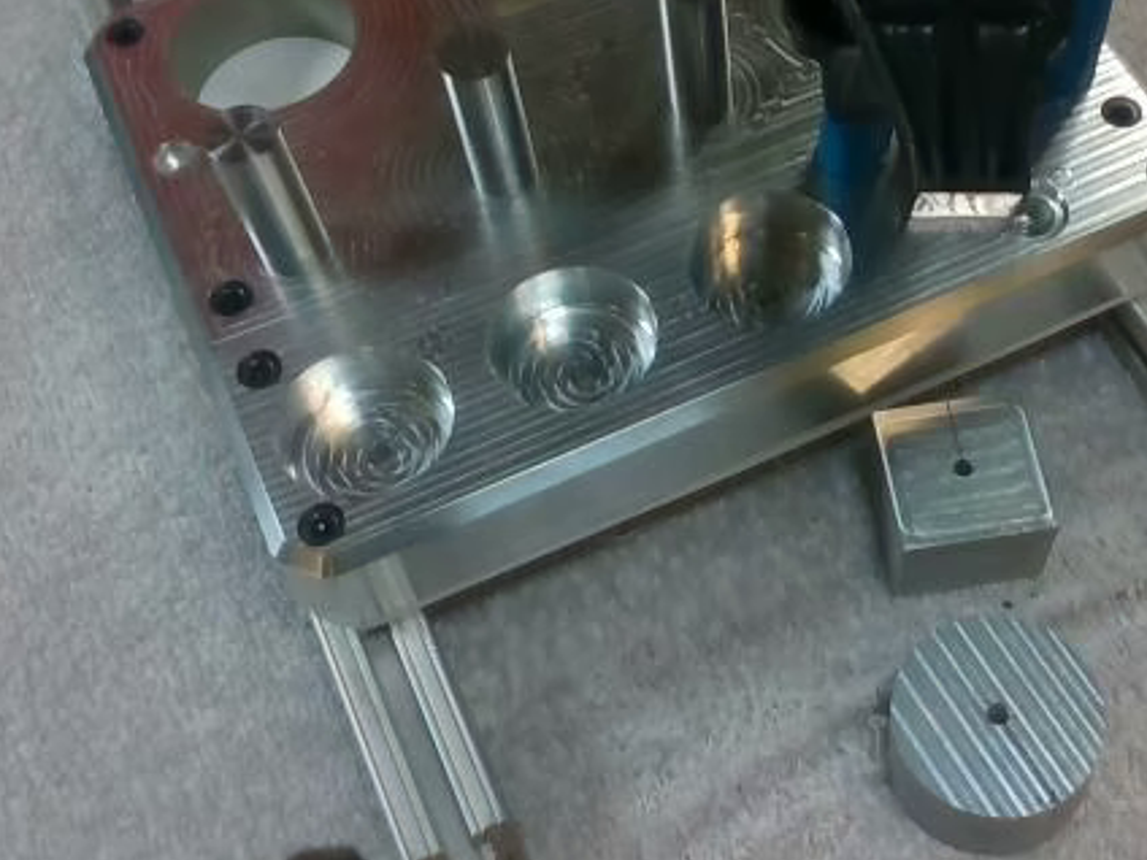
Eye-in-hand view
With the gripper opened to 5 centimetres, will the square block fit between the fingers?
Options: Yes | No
Yes
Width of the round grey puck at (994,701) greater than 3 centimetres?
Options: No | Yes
Yes
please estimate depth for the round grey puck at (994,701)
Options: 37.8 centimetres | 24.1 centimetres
37.8 centimetres
